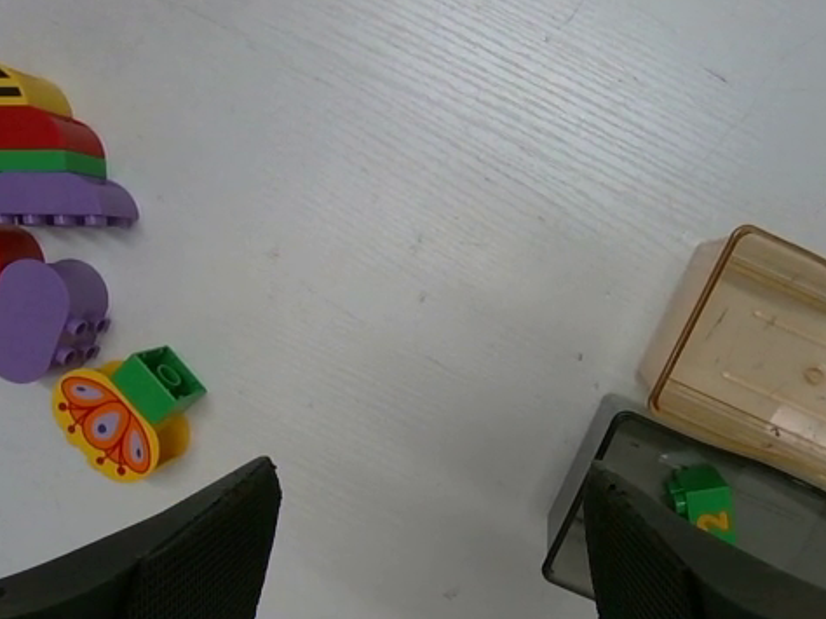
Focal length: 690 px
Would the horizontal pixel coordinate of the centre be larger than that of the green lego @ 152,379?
yes
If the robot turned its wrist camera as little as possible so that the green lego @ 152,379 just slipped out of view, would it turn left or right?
right
